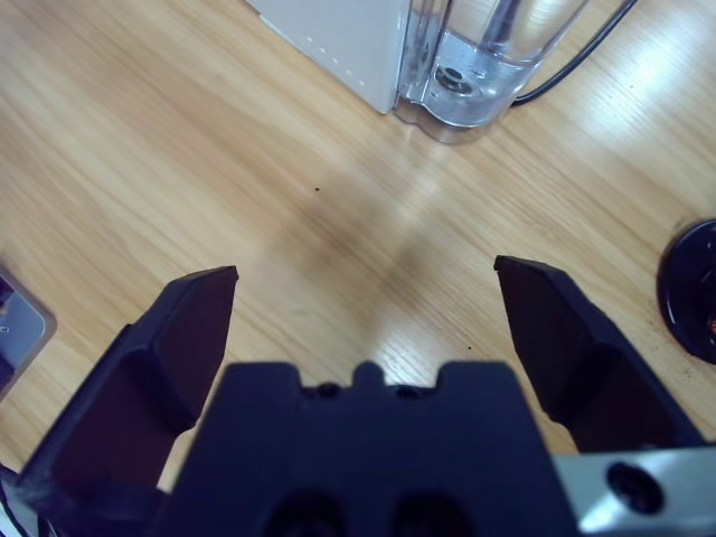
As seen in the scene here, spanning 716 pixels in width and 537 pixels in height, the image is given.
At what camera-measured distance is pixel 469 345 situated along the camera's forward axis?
241mm

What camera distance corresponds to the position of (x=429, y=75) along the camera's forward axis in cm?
19.5

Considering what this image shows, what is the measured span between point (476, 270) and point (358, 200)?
101 millimetres

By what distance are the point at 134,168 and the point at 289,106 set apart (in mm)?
123

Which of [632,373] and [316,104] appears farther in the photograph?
[316,104]

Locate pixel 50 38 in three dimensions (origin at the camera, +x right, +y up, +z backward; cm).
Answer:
(-25.3, 19.7, -24.9)

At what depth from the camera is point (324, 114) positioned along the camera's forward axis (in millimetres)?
250

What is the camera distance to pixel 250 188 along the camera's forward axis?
0.804ft

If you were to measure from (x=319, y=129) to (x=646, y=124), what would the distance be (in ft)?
0.83

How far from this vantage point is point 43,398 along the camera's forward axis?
0.23 metres

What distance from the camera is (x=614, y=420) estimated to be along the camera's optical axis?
0.07 metres

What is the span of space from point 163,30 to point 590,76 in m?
0.33

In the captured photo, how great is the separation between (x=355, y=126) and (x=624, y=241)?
0.721 feet

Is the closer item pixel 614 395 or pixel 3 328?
pixel 614 395

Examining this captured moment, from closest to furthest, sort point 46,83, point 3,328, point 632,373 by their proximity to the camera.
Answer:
point 632,373
point 3,328
point 46,83

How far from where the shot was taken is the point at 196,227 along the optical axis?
24.2 centimetres

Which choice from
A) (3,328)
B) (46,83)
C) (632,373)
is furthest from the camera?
(46,83)

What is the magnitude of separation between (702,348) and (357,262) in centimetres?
25.8

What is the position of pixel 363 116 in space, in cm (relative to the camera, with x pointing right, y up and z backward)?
(-0.3, 12.6, -25.0)

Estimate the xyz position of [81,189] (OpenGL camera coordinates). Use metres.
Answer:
(-0.212, 0.070, -0.242)

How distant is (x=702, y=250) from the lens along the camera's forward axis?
9.37 inches

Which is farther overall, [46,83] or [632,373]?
[46,83]

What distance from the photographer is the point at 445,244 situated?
24.5 centimetres
